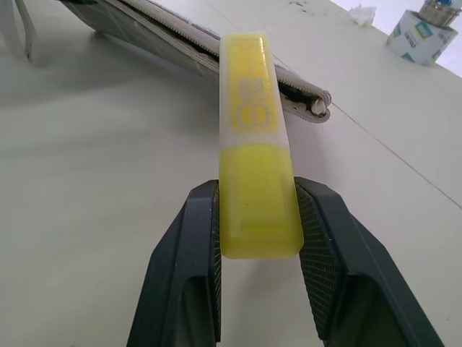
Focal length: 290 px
Input: Quick one: is the highlighter @ (255, 144) under 5 centimetres wide? Return a boolean.
Output: True
